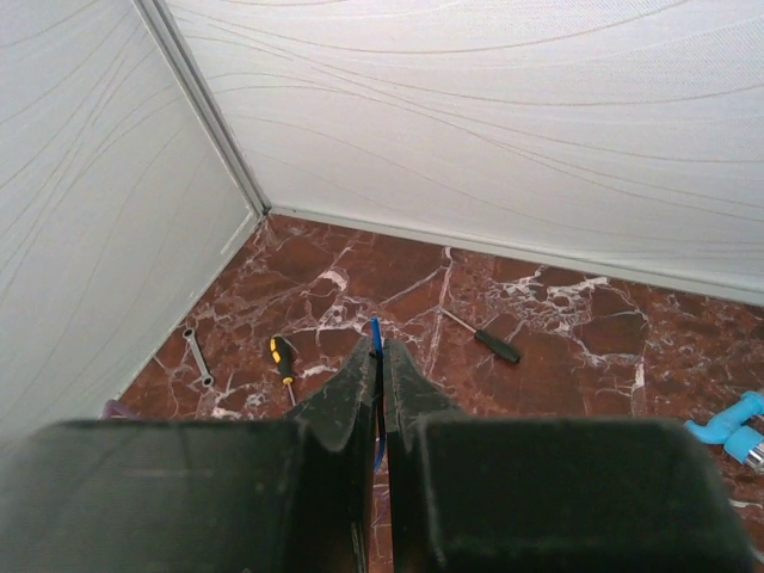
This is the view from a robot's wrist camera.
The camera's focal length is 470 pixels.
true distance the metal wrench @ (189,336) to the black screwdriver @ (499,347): 52.4 cm
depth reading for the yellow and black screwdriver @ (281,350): 73.0 cm
